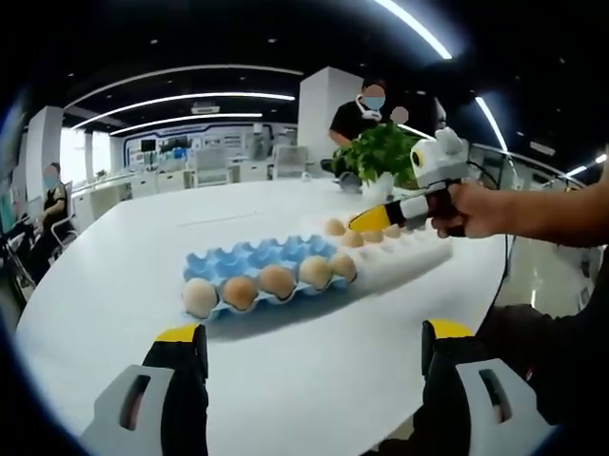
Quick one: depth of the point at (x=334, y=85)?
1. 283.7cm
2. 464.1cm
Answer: 1
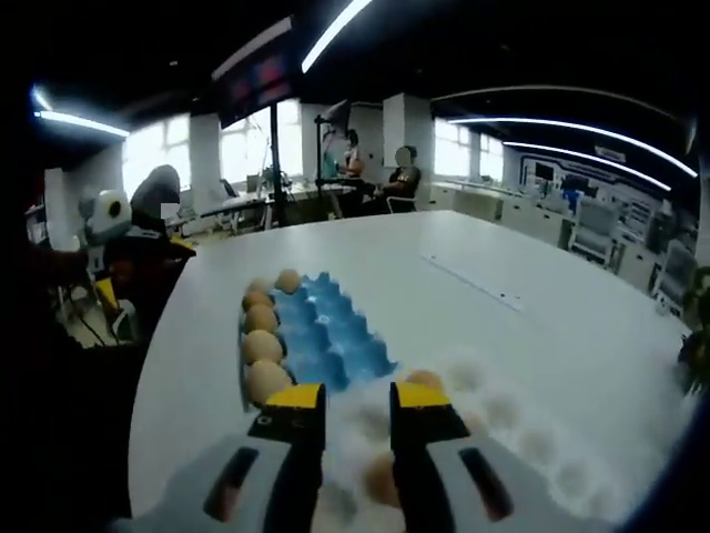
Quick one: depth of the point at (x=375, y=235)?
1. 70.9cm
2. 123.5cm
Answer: 1
